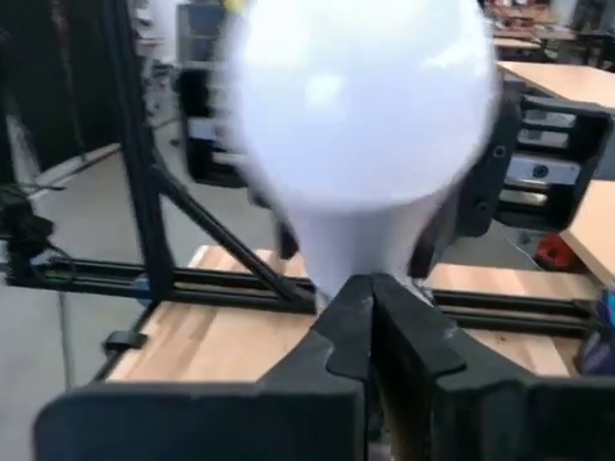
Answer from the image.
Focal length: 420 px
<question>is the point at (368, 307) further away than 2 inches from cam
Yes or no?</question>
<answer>Yes.</answer>
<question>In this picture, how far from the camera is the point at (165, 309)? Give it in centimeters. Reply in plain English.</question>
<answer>From where the picture was taken, the point at (165, 309) is about 68.2 centimeters away.</answer>
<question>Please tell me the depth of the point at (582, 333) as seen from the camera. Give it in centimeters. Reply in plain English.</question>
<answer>The point at (582, 333) lies at roughly 60.5 centimeters from the camera.</answer>
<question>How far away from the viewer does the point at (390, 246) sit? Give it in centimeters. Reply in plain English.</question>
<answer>The point at (390, 246) appears at a camera distance of 10.3 centimeters.</answer>
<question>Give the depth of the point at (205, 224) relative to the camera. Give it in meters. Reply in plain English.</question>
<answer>The point at (205, 224) appears at a camera distance of 0.621 meters.</answer>
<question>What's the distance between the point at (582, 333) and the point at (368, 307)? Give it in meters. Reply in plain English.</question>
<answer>The point at (582, 333) and the point at (368, 307) sit about 0.676 meters from each other.</answer>
